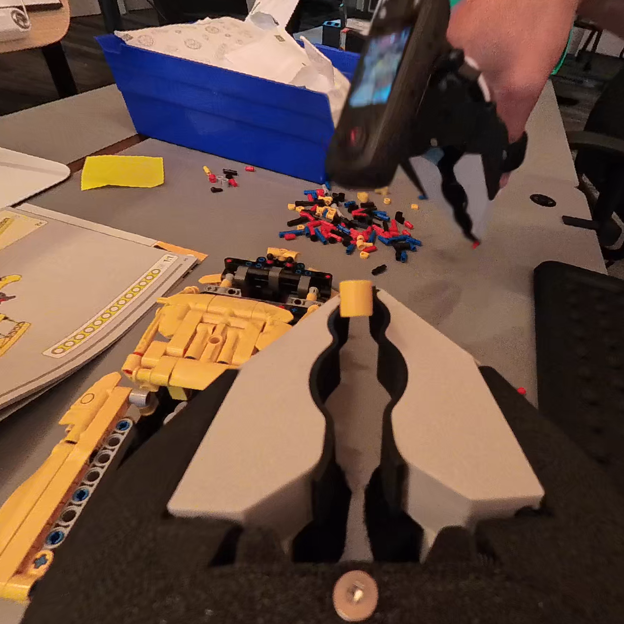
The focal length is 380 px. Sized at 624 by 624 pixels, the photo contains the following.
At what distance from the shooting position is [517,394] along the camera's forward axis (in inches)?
3.17

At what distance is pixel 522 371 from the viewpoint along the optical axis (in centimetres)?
27.1

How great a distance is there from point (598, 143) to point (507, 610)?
0.988 metres

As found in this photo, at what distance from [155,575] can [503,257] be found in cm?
40.8

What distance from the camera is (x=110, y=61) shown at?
1.612 ft

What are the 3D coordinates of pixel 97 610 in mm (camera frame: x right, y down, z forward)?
(-28, 41, 54)

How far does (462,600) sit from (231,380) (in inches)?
2.57

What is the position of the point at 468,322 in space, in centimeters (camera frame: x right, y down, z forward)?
(13.6, 1.0, 30.8)

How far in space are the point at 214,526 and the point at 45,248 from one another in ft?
1.212

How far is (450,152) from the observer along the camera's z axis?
298 millimetres

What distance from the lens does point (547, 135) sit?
2.278ft

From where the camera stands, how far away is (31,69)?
112.28 inches

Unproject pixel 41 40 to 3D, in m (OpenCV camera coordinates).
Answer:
(-0.229, -0.235, 0.384)

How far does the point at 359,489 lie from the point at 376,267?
0.205 meters

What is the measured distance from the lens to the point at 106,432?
0.186 metres

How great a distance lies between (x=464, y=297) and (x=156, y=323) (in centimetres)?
25.1

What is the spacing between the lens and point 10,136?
51.9 centimetres

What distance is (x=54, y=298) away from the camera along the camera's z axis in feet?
1.030
